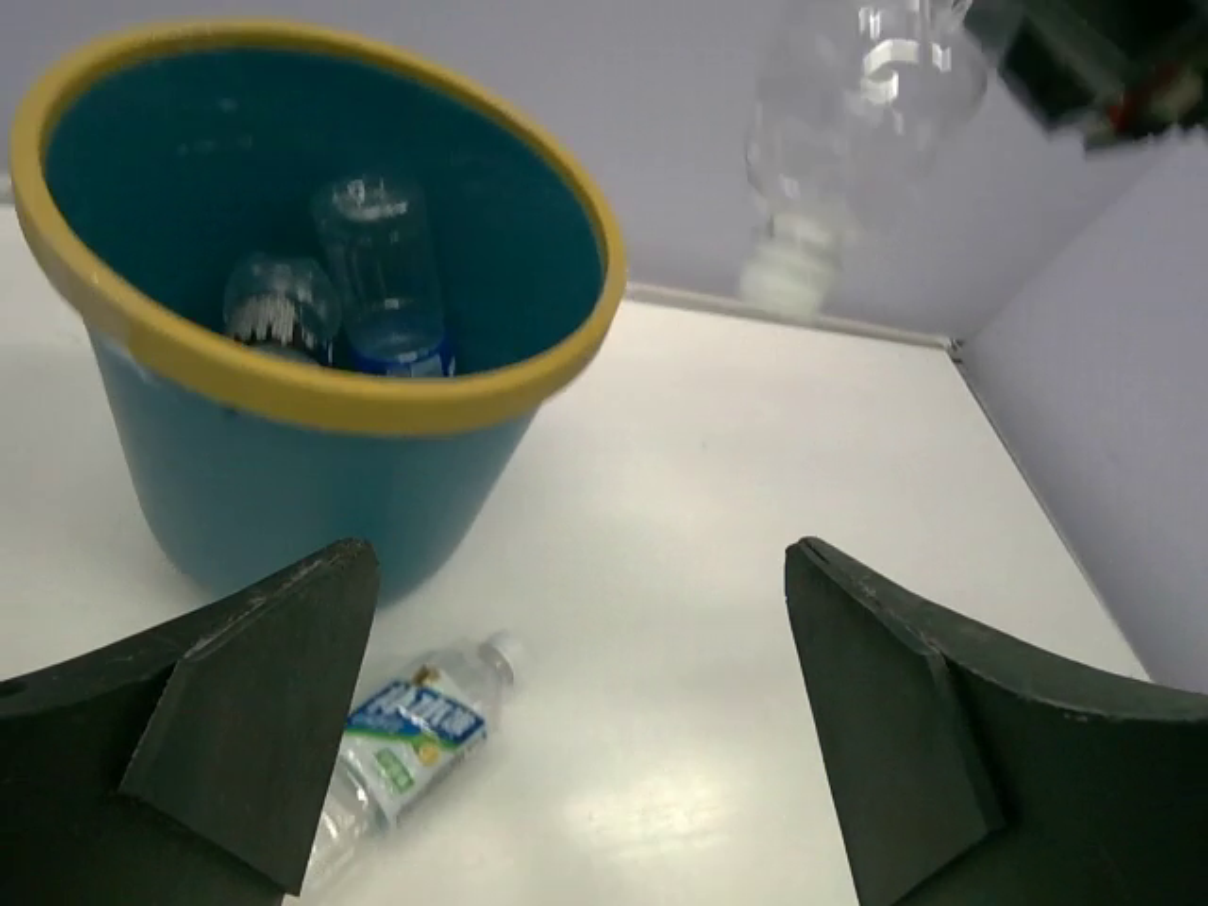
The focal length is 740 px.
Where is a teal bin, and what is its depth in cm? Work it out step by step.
Location: (174, 150)
Edges: (105, 379), (584, 174)
Span in pixels = √((584 − 105)² + (379 − 174)²) = 521 px
Physical span ≈ 24.4 cm
Distance = focal length × physical span ÷ span in pixels = 740 × 24.4 ÷ 521 = 34.7 cm
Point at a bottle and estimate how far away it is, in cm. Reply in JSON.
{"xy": [370, 218], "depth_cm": 41.2}
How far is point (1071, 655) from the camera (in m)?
0.734
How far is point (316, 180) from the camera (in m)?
0.422
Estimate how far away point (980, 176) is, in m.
0.819
